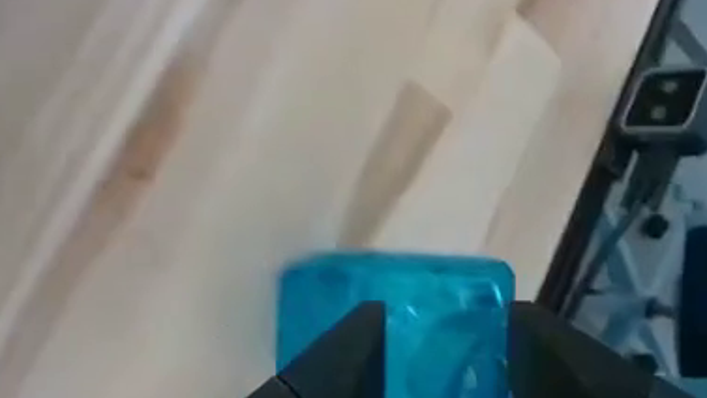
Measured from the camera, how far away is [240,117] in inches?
10.24

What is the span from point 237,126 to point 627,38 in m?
0.253

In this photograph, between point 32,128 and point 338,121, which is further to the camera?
point 338,121

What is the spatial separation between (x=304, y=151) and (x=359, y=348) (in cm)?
19.6

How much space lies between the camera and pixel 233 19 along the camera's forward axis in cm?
25.8

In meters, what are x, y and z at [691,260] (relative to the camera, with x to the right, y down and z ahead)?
(0.603, 0.109, 1.035)

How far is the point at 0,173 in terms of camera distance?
22.2 centimetres

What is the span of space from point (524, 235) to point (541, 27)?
116 millimetres

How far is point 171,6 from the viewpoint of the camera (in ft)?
0.808

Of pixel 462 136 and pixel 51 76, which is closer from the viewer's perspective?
pixel 51 76

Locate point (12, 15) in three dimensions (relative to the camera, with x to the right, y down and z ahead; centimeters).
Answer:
(-11.8, -6.3, 22.2)

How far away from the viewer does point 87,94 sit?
233 millimetres

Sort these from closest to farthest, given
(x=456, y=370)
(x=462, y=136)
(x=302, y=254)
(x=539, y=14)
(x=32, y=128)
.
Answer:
1. (x=456, y=370)
2. (x=32, y=128)
3. (x=302, y=254)
4. (x=462, y=136)
5. (x=539, y=14)

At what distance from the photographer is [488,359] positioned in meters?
0.173

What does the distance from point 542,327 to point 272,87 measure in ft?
0.651

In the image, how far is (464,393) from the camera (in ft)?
0.558

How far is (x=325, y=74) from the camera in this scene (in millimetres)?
277
